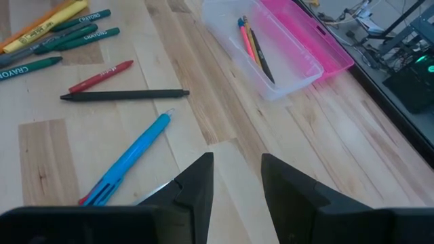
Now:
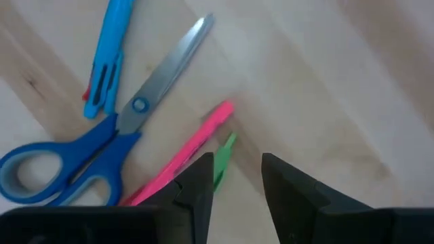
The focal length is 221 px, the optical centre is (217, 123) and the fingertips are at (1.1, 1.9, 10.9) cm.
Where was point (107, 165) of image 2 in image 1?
out of view
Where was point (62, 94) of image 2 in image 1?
[59, 193]
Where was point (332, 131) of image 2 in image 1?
out of view
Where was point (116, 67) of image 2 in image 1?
[114, 187]
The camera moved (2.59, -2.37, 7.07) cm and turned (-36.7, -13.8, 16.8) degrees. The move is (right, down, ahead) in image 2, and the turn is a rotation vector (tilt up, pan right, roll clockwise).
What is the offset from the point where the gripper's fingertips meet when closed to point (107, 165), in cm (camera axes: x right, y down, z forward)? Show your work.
Match in image 1: out of view, so can't triangulate
Estimated depth ≈ 14.7 cm
Right of the camera = (x − centre x) × depth ÷ focal length = (107 − 217) × 14.7 ÷ 221 = -7.3 cm
Down from the camera = (y − centre y) × depth ÷ focal length = (165 − 123) × 14.7 ÷ 221 = 2.8 cm
Offset = (right, down, depth) − fingertips = (-7.3, 2.8, 14.7) − (1.1, 1.9, 10.9) = (-8.4, 0.9, 3.8) cm
Would closing now pinch that exact spot? no
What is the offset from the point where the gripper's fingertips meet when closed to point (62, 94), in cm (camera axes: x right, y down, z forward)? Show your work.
Match in image 1: (59, 193)
Lens distortion: small
Without the rotation = (59, 193) rotated by (36.7, 13.8, -16.8) degrees = (136, 78)
Parallax in x = 136 − 62 = 74 px
Pixels from centre = 136 − 217 = -81 px
Depth = (focal length × move right − pixels from centre × move ahead) ÷ parallax = (221 × 2.59 − (-81) × 7.07) ÷ 74 = (572.39 − (-572.67)) ÷ 74 = 1145.06 ÷ 74 = 15.5 cm
Right of the camera ≈ -11.1 cm
Down from the camera ≈ -2.0 cm
Offset = (right, down, depth) − fingertips = (-11.1, -2.0, 15.5) − (1.1, 1.9, 10.9) = (-12.2, -3.9, 4.6) cm
Would closing now pinch that exact spot? no
